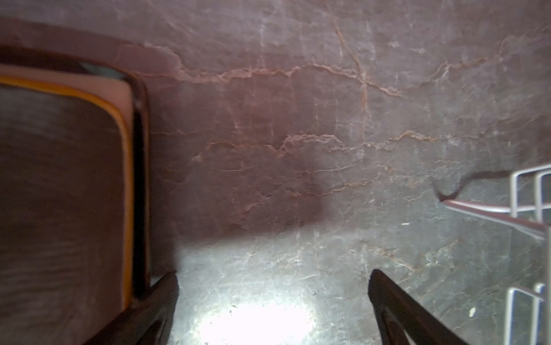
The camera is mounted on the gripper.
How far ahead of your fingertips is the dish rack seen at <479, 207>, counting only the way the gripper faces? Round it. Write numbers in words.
Five centimetres.

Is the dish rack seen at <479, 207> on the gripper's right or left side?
Right.

